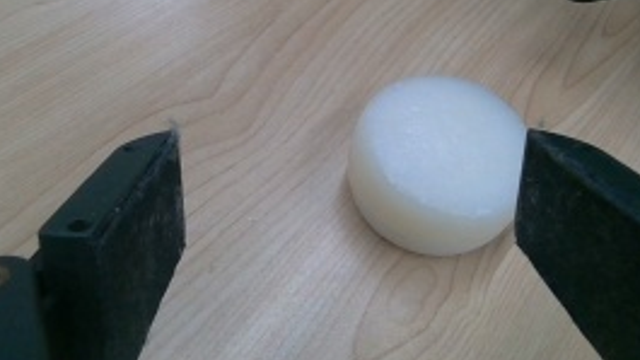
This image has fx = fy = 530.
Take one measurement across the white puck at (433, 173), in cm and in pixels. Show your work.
True span ≈ 6.6 cm
Edges: (422, 252), (447, 77)
Apparent span = √((447 - 422)² + (252 - 77)²) = 177 px
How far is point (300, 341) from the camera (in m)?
0.175
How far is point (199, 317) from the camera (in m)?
0.178
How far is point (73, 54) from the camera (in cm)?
24.7
